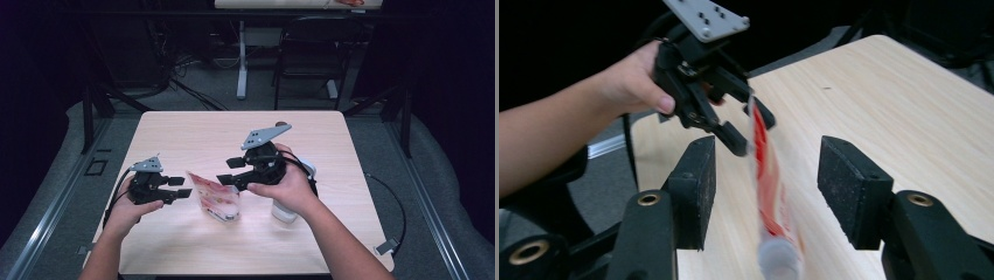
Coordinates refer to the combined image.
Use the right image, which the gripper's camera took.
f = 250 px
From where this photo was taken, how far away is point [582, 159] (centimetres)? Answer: About 38.4 cm
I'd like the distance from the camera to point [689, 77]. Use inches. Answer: About 9.6 in
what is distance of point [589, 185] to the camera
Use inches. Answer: About 46.3 in
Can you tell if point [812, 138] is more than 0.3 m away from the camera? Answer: Yes
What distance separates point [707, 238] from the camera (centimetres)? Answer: About 33.3 cm
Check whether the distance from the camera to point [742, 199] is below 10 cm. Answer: No
